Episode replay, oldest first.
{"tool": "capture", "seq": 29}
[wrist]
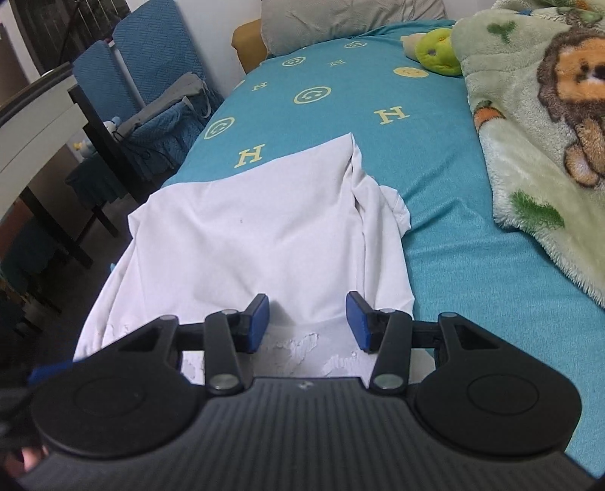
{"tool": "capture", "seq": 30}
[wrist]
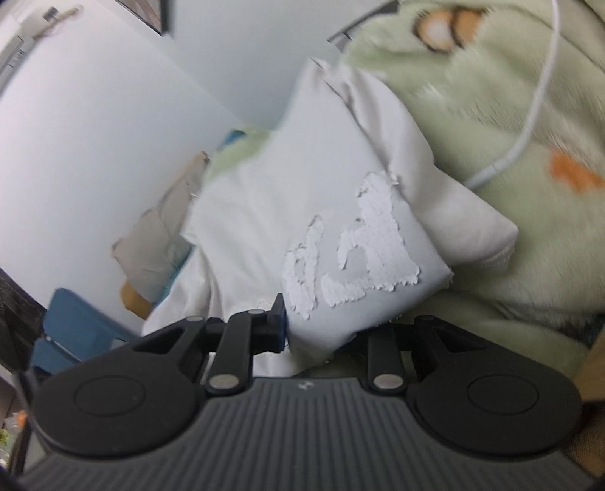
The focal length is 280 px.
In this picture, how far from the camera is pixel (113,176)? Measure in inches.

About 44.4 in.

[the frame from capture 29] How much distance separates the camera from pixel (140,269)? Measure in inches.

About 7.4 in.

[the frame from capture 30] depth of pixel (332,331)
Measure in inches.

About 3.6 in.

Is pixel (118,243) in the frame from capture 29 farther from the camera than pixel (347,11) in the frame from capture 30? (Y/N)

Y.

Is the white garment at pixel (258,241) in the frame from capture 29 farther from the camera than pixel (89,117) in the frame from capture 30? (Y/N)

N.

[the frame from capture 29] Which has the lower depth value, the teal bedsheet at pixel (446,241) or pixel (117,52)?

The teal bedsheet at pixel (446,241).

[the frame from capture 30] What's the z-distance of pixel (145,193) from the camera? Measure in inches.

About 47.7 in.

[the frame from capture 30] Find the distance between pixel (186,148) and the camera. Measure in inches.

About 49.2 in.

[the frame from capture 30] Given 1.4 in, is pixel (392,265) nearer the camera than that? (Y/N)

N.

